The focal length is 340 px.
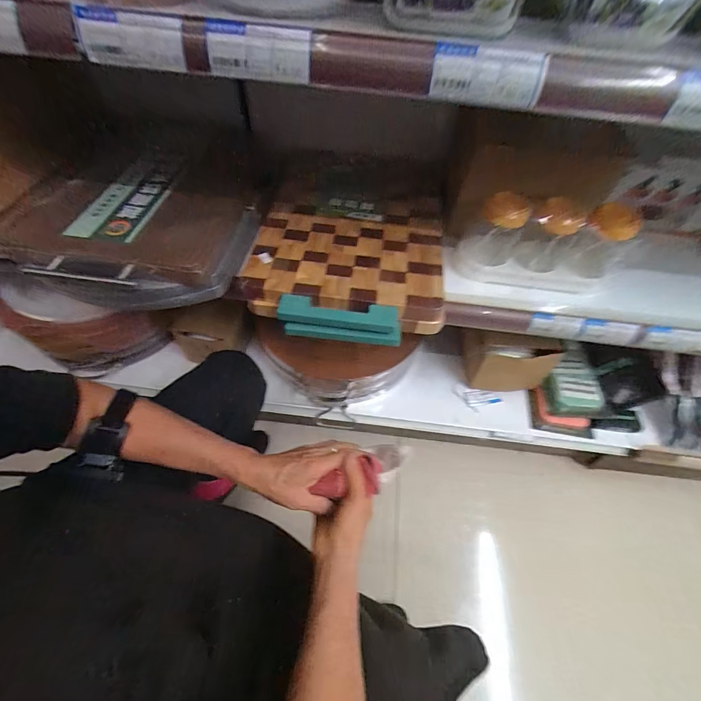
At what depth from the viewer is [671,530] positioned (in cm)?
84.7

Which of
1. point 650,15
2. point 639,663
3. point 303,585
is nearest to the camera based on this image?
point 650,15

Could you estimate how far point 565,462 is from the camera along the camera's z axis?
0.850m

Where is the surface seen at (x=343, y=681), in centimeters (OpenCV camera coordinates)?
(-0.6, 27.3, 28.0)

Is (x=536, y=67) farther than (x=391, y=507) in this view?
No

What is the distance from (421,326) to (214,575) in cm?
39.3

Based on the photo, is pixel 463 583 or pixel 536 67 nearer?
pixel 536 67

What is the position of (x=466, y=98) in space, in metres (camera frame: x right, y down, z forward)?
(0.106, -0.231, 0.311)

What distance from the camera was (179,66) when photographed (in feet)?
1.008

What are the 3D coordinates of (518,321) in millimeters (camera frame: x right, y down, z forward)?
(267, -46, 539)

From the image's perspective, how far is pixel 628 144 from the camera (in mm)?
440

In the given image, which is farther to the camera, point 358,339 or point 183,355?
point 183,355

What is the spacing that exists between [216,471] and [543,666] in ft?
2.649

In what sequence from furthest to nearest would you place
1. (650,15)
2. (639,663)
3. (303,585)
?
1. (639,663)
2. (303,585)
3. (650,15)

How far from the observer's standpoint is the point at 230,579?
1.255 feet

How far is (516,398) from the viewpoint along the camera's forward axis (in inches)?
30.51

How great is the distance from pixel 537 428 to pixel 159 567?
725mm

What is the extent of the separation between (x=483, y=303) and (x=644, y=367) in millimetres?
454

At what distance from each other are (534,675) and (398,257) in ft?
2.857

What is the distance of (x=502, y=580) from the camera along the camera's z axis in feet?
2.510

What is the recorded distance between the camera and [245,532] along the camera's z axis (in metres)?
0.440

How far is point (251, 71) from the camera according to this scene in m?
0.307

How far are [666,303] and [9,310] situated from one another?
3.839ft
